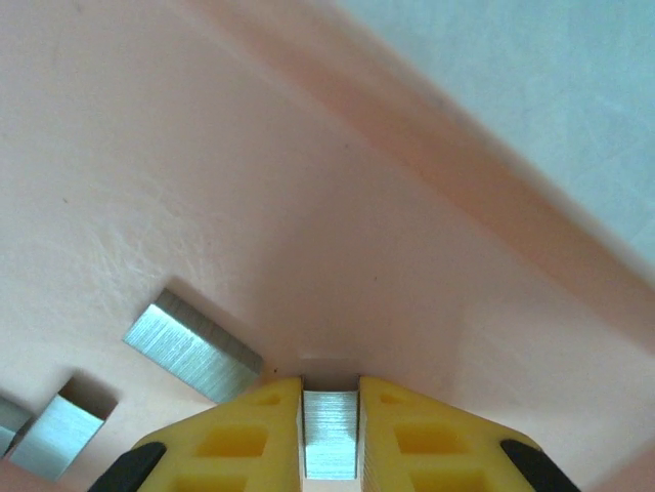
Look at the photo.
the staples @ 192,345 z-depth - 81 mm.
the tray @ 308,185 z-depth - 74 mm.
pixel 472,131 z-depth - 70 mm.
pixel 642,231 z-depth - 77 mm.
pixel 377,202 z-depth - 75 mm.
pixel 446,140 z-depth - 72 mm.
